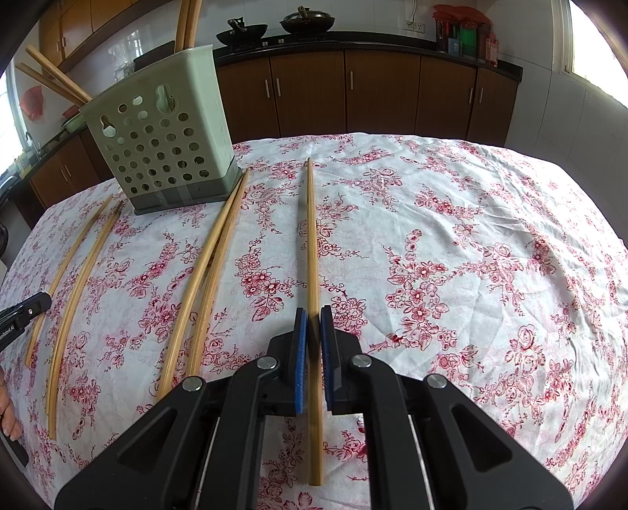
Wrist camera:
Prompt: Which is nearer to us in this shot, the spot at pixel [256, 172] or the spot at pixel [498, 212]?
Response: spot at pixel [498, 212]

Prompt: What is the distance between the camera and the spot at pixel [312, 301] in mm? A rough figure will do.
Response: 136

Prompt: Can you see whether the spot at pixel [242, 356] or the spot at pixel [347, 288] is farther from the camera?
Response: spot at pixel [347, 288]

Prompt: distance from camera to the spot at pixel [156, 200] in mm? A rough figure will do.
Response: 211

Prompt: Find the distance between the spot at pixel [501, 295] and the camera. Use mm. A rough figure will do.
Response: 128

